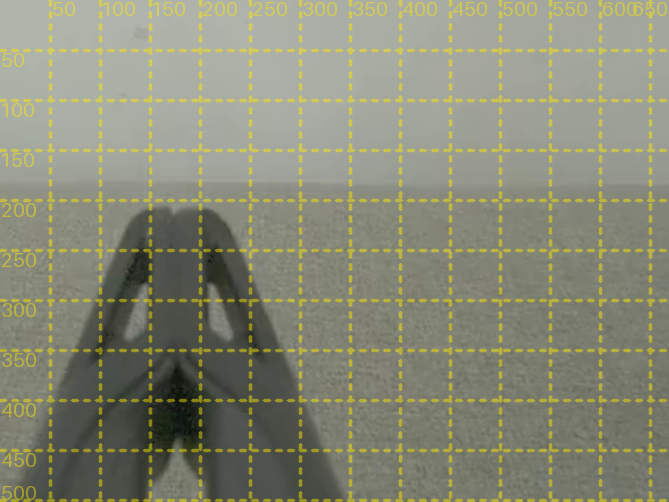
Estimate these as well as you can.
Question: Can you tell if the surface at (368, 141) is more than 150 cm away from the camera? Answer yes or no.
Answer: No.

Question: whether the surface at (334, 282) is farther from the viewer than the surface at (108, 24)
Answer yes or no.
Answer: No.

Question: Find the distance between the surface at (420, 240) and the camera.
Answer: 40.2 cm.

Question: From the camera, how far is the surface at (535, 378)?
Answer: 32.3 cm.

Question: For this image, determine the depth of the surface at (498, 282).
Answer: 37.6 cm.

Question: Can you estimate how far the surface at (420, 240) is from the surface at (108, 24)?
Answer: 28.1 cm.

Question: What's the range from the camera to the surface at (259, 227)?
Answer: 40.5 cm.

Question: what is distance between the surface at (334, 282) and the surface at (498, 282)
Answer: 6.9 cm.

